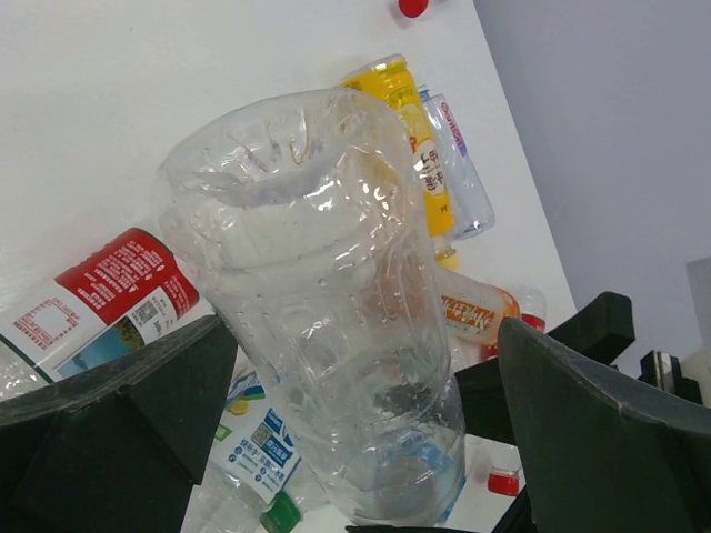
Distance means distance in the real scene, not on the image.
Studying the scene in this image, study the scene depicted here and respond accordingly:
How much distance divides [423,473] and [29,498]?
13.9 cm

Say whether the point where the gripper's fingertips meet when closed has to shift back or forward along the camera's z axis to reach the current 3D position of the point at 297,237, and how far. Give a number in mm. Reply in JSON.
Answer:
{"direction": "back", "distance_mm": 34}

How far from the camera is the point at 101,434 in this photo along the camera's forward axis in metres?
0.082

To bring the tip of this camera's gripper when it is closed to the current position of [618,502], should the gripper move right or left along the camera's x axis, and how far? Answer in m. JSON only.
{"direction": "right", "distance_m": 0.037}

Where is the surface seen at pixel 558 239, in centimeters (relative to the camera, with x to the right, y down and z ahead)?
(32.0, -4.3, 74.2)

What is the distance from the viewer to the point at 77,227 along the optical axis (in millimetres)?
318

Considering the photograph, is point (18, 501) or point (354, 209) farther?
point (354, 209)

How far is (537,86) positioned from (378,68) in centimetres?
37.2

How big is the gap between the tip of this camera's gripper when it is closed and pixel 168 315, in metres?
0.180

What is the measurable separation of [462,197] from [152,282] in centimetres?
33.9

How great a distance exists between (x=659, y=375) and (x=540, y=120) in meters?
0.627

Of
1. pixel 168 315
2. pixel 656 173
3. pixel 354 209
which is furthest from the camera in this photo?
pixel 656 173

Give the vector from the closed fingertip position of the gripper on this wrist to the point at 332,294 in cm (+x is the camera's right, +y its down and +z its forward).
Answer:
(-0.9, -1.1, -2.4)

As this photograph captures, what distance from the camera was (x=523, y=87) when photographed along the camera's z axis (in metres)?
0.708

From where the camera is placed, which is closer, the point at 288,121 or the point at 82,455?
the point at 82,455

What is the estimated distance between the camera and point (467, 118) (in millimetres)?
618

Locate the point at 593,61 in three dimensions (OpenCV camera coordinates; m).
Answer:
(0.323, -0.278, 0.635)

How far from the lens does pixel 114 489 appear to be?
0.282ft

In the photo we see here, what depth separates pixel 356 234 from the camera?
0.388ft

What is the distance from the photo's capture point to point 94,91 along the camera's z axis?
0.338 m

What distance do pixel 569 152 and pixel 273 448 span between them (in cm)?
60.3

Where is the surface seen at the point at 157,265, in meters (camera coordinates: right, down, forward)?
(-0.114, 0.000, 0.282)

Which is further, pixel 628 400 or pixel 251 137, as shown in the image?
pixel 251 137

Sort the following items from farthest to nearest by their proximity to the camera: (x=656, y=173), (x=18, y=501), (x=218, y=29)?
(x=656, y=173) > (x=218, y=29) > (x=18, y=501)

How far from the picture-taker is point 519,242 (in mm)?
654

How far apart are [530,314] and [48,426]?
0.521 meters

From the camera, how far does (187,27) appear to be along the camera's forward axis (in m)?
0.389
